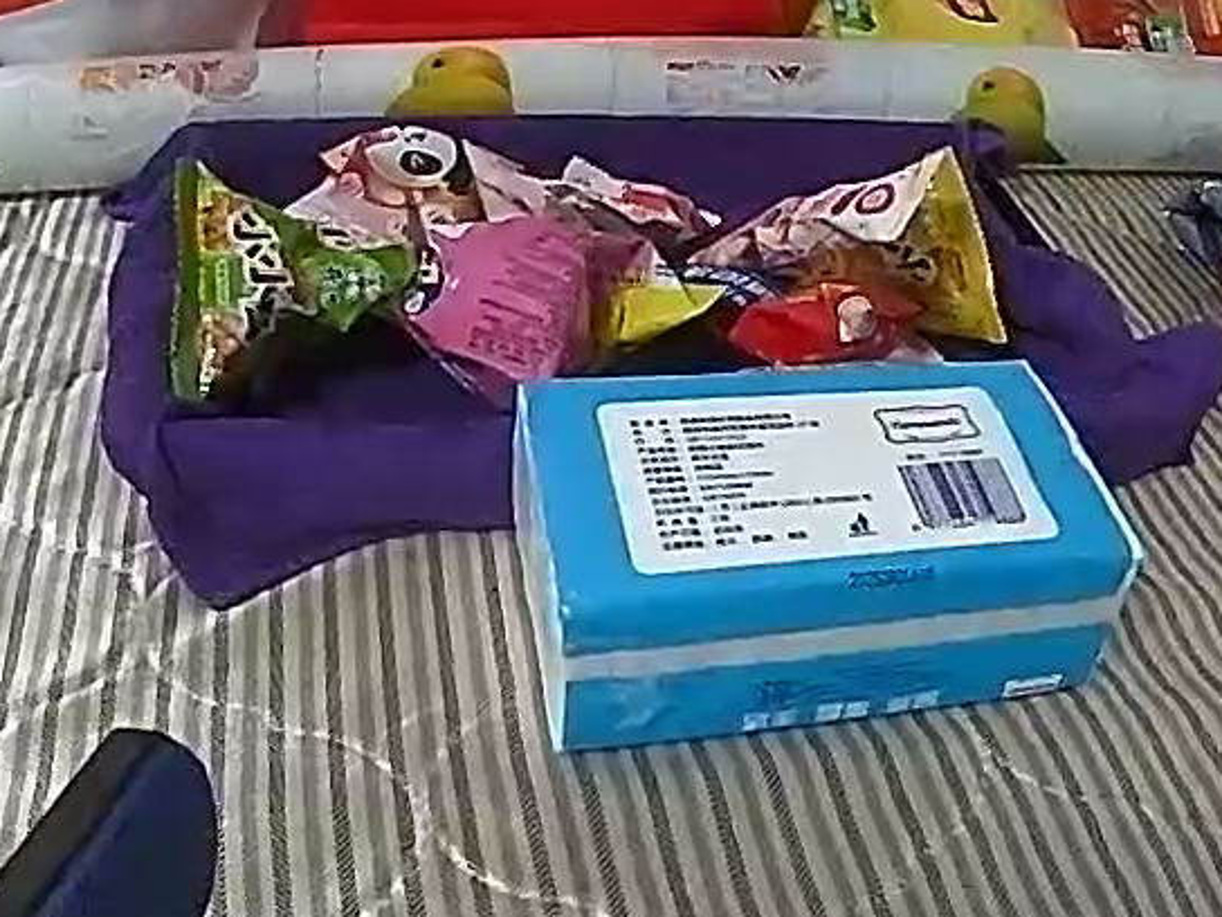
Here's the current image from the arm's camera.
<question>gripper aperture needed for the blue box?</question>
<answer>About 9.9 cm.</answer>
<question>I want to know how far the purple cloth is from the camera.</question>
<answer>About 38.4 cm.</answer>
